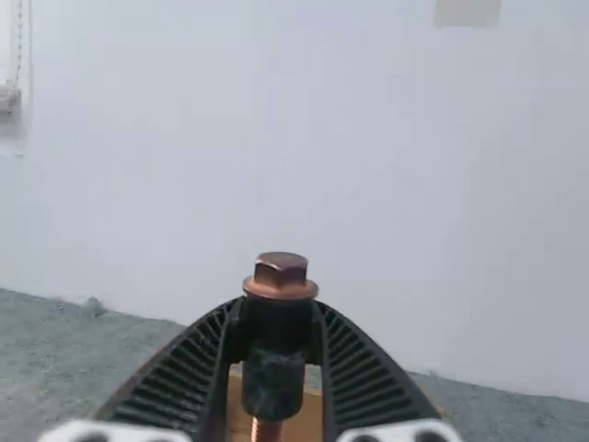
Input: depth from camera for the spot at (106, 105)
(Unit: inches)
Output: 18.6 inches.
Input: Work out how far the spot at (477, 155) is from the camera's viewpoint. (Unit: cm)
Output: Roughly 37.7 centimetres.
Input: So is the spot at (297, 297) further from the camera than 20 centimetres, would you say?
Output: No
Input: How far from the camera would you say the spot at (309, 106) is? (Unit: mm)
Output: Approximately 411 millimetres.
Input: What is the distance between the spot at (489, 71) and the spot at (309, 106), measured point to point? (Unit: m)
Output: ~0.165 metres
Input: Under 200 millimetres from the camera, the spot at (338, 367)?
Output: Yes
